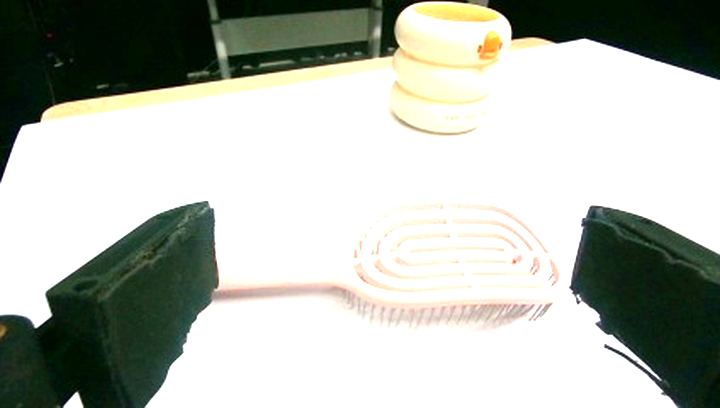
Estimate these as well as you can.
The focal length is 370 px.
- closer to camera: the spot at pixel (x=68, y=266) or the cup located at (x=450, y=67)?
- the spot at pixel (x=68, y=266)
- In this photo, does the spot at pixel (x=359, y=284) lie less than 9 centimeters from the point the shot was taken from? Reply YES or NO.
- NO
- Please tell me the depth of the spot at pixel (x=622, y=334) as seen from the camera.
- ~7.8 centimeters
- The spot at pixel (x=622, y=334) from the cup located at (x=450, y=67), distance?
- ~27.7 centimeters
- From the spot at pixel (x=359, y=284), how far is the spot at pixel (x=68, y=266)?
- ~17.6 centimeters
